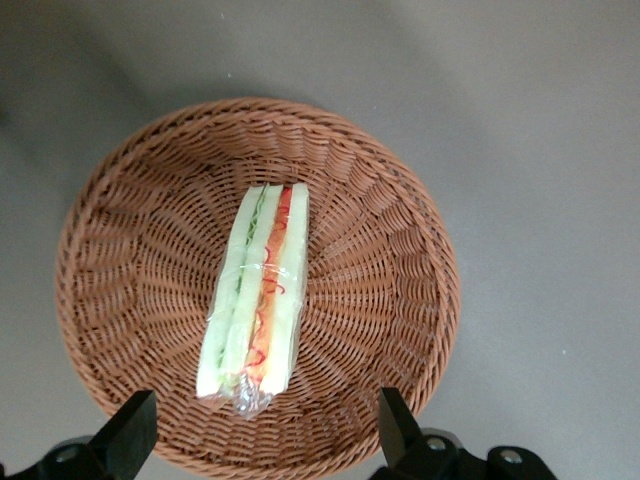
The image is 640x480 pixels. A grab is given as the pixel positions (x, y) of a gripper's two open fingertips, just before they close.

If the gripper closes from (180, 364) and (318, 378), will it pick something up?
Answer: Yes

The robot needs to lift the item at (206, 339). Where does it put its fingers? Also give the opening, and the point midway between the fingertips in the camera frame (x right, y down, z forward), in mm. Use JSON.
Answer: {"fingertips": [[195, 330], [306, 340]], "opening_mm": 67, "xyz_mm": [-43, 54, 232]}

